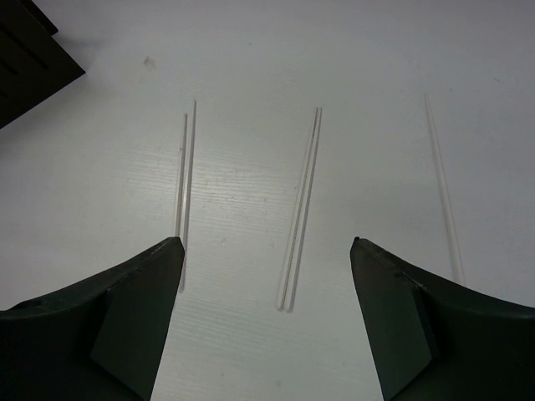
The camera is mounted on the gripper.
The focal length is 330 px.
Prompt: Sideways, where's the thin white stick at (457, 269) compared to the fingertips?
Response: right: 0.187 m

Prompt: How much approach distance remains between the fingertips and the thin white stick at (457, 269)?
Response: 0.076 m

